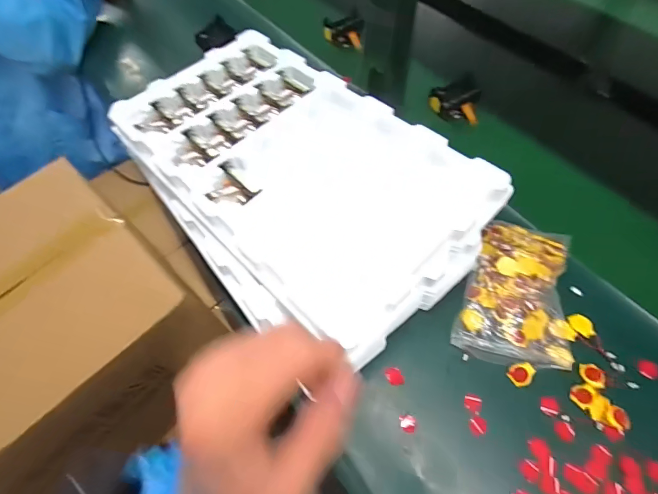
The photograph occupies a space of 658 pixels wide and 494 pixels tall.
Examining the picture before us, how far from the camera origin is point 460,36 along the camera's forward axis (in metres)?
0.764

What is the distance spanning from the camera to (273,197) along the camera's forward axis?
1.259 ft

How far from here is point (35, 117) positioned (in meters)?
0.843

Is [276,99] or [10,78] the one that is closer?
[276,99]

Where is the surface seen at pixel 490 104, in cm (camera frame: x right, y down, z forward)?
(35.3, -31.2, 79.7)

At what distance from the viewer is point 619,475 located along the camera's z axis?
0.329 m

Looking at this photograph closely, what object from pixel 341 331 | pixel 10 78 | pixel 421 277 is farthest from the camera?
pixel 10 78

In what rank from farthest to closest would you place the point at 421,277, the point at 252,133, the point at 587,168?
the point at 587,168 > the point at 252,133 > the point at 421,277

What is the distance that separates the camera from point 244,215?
1.220ft

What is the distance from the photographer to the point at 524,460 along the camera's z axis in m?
0.341

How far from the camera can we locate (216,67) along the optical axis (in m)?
0.498

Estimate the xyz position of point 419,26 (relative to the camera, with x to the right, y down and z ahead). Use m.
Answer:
(0.192, -0.469, 0.776)

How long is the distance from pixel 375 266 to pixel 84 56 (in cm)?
79.5

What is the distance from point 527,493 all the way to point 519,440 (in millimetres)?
43

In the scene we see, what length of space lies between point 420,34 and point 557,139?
359mm

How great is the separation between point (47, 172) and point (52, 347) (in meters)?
0.236

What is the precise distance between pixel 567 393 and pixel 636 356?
0.089 m

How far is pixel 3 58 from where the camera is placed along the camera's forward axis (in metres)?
0.734

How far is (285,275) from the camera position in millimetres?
339

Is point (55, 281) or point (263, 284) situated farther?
point (55, 281)

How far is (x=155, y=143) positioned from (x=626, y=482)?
587 millimetres

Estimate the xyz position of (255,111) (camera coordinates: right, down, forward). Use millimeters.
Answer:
(-93, -171, 460)

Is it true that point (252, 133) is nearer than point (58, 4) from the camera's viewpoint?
Yes
